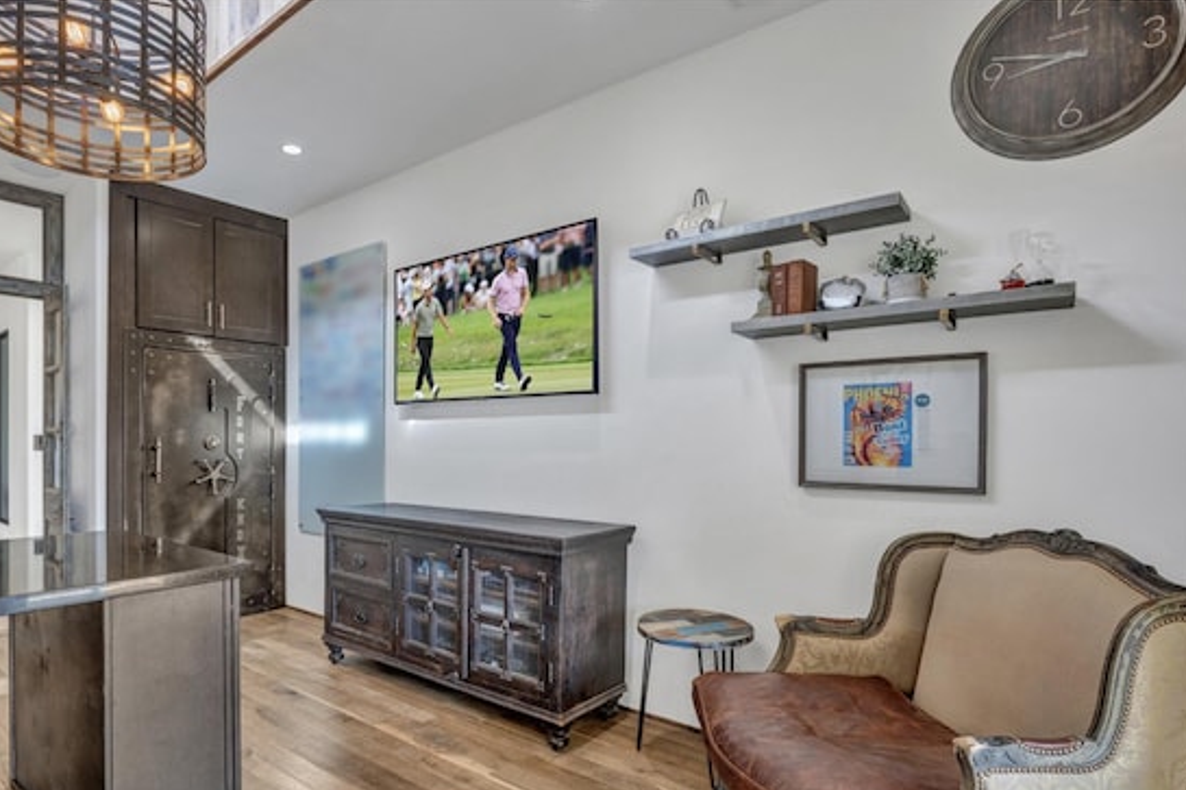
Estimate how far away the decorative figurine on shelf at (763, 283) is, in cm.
255.1
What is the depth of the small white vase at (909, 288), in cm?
219.9
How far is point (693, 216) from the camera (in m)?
2.688
